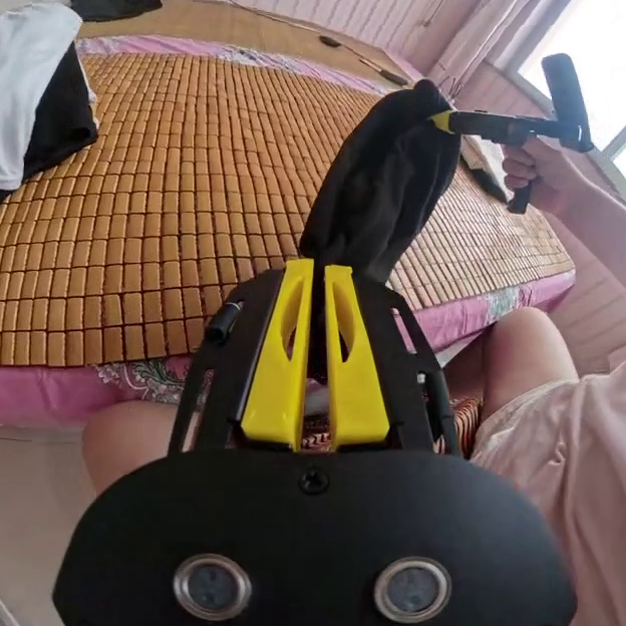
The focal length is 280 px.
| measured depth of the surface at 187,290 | 350 mm |
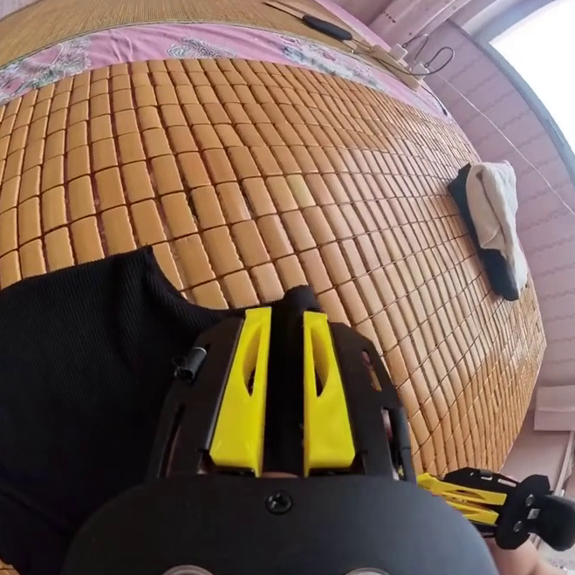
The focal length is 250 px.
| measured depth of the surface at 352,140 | 267 mm |
